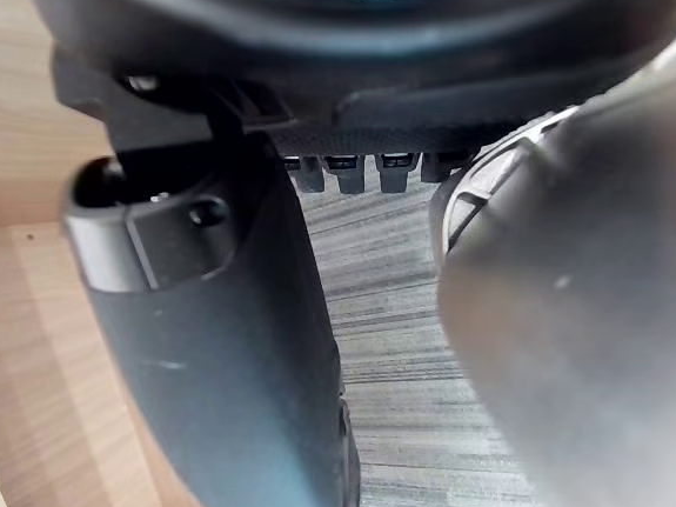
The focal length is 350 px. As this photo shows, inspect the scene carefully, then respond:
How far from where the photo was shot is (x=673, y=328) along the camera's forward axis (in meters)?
0.10

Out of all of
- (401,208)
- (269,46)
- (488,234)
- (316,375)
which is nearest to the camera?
(269,46)

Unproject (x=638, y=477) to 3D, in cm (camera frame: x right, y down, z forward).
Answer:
(7.1, 5.3, 7.9)

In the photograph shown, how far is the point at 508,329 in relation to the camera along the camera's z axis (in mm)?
115

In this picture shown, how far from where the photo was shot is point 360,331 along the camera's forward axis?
0.70 m

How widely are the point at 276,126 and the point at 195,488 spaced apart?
69 mm

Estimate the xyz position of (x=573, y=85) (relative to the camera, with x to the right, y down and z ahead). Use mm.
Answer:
(35, -25, 50)

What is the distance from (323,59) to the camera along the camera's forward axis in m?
0.04

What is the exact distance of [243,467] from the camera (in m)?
0.07

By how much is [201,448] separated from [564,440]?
0.11m

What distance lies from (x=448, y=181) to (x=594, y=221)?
53 mm

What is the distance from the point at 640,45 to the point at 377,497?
0.92 meters

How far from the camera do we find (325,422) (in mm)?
72

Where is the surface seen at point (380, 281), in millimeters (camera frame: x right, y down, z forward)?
(80, 52, 657)

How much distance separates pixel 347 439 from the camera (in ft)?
0.28

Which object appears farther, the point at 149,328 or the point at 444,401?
the point at 444,401

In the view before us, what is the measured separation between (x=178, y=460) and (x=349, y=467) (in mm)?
41

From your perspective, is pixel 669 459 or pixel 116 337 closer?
pixel 116 337

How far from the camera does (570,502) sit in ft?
0.32

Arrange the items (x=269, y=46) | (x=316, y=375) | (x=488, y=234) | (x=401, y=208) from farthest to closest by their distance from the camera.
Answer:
(x=401, y=208)
(x=488, y=234)
(x=316, y=375)
(x=269, y=46)

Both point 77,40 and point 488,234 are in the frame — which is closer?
point 77,40

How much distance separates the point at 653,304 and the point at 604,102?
100 millimetres

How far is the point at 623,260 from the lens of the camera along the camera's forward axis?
0.356 feet
